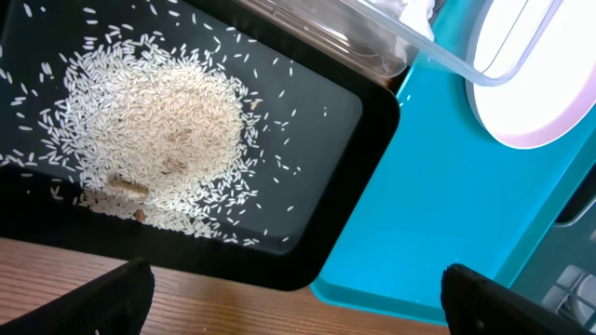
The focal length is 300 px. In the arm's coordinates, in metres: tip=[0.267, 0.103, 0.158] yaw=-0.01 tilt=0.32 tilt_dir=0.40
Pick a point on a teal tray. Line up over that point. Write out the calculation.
Teal tray: pixel (464, 198)
Going straight down, the gripper lands at: (238, 145)
Error right in the picture ≈ 0.250 m
Error up in the picture ≈ -0.080 m
Picture right, in the arm's axes = (cos(yaw), sin(yaw)) = (cos(-0.01), sin(-0.01)) = (1.000, -0.010)
Picture up, in the arm's axes = (-sin(yaw), cos(yaw)) = (0.010, 1.000)
Move = error right × picture right + error up × picture up = 0.250 × (1.000, -0.010) + (-0.080) × (0.010, 1.000) = (0.249, -0.083) m
Goal = tip + move = (0.267, 0.103) + (0.249, -0.083) = (0.516, 0.020) m
Length of the move = √(0.249² + (-0.083)²) = 0.262 m
Already lined up (within 0.02 m)? 0.262 ≥ 0.02, so no
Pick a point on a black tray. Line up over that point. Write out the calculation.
Black tray: pixel (338, 142)
Going straight down, the gripper lands at: (238, 145)
Error right in the picture ≈ 0.089 m
Error up in the picture ≈ -0.004 m
Picture right, in the arm's axes = (cos(yaw), sin(yaw)) = (cos(-0.01), sin(-0.01)) = (1.000, -0.010)
Picture up, in the arm's axes = (-sin(yaw), cos(yaw)) = (0.010, 1.000)
Move = error right × picture right + error up × picture up = 0.089 × (1.000, -0.010) + (-0.004) × (0.010, 1.000) = (0.089, -0.005) m
Goal = tip + move = (0.267, 0.103) + (0.089, -0.005) = (0.356, 0.098) m
Length of the move = √(0.089² + (-0.005)²) = 0.089 m
Already lined up (within 0.02 m)? 0.089 ≥ 0.02, so no
